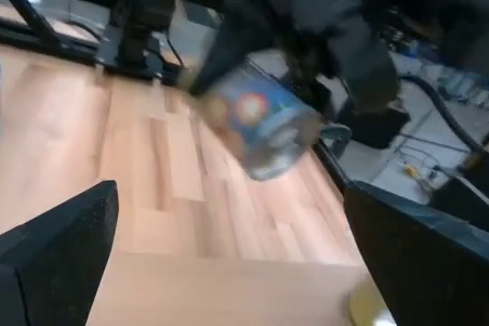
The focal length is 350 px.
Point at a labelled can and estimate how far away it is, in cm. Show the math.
Position in the image: (265, 125)
Edge pixels: (227, 147), (292, 93)
Apparent span = √((292 − 227)² + (147 − 93)²) = 85 px
True span ≈ 5.9 cm
Depth = focal length × true span / apparent span = 350 × 5.9 / 85 = 24.3 cm
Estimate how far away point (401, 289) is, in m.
0.082
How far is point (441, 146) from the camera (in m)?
3.792
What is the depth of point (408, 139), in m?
3.696
